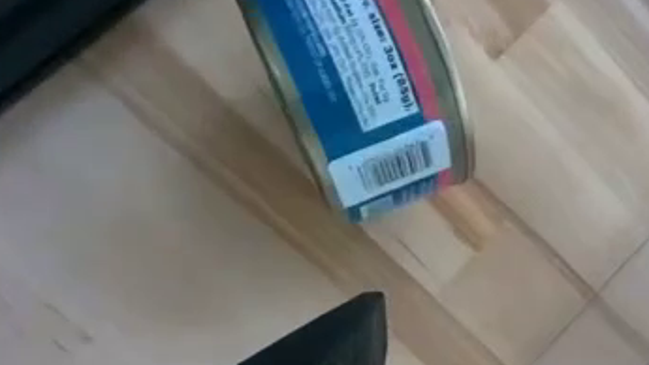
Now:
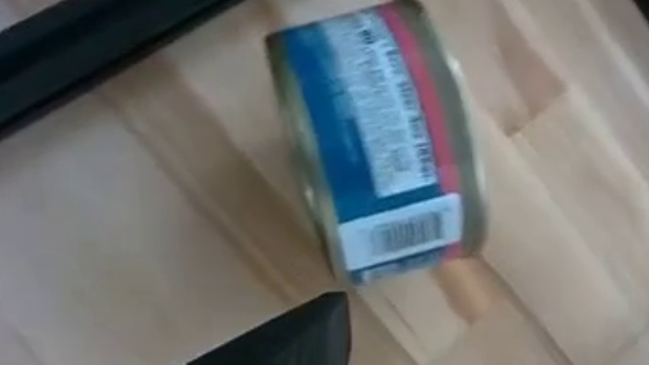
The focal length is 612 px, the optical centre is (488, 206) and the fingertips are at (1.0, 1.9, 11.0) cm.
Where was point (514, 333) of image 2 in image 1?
[520, 254]
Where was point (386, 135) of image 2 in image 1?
[362, 69]
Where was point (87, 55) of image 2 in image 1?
[60, 25]
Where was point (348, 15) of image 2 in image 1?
out of view
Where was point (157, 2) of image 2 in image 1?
out of view
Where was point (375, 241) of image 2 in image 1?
[365, 176]
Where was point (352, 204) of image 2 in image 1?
[338, 142]
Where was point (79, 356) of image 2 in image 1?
[111, 314]
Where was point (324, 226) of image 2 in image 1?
[316, 168]
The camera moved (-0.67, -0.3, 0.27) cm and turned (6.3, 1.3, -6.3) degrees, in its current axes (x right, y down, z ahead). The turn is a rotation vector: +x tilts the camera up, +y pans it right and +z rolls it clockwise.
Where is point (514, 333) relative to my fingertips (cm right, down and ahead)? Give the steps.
In image 1: (520, 254)
Lens distortion: small
Without the rotation = (520, 254) rotated by (-6.3, -1.3, 6.3) degrees = (497, 325)
Disparity in x = 497 - 514 = -17 px
Pixels from centre = 497 - 488 = 9 px
Depth = (focal length * move right - pixels from centre * move ahead) / disparity = (612 * (-0.67) - 9 * 0.27) / (-17) = (-410.04 - 2.43) / (-17) = -412.47 / (-17) = 24.3 cm
Right of the camera = (x - centre x) * depth / focal length = (514 - 488) * 24.3 / 612 = 1.0 cm
Down from the camera = (y - centre y) * depth / focal length = (333 - 206) * 24.3 / 612 = 5.0 cm
From the fingertips = (right, down, depth) - fingertips = (1.0, 5.0, 24.3) - (1.0, 1.9, 11.0) = (0.0, 3.1, 13.3) cm
Between the fingers? no
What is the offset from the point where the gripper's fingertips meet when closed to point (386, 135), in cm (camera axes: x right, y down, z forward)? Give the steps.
In image 1: (362, 69)
Lens distortion: small
Without the rotation = (362, 69) rotated by (-6.3, -1.3, 6.3) degrees = (362, 124)
Disparity in x = 362 - 386 = -24 px
Pixels from centre = 362 - 488 = -126 px
Depth = (focal length * move right - pixels from centre * move ahead) / disparity = (612 * (-0.67) - (-126) * 0.27) / (-24) = (-410.04 - (-34.02)) / (-24) = -376.02 / (-24) = 15.7 cm
Right of the camera = (x - centre x) * depth / focal length = (386 - 488) * 15.7 / 612 = -2.6 cm
Down from the camera = (y - centre y) * depth / focal length = (135 - 206) * 15.7 / 612 = -1.8 cm
From the fingertips = (right, down, depth) - fingertips = (-2.6, -1.8, 15.7) - (1.0, 1.9, 11.0) = (-3.6, -3.7, 4.7) cm
Between the fingers? no
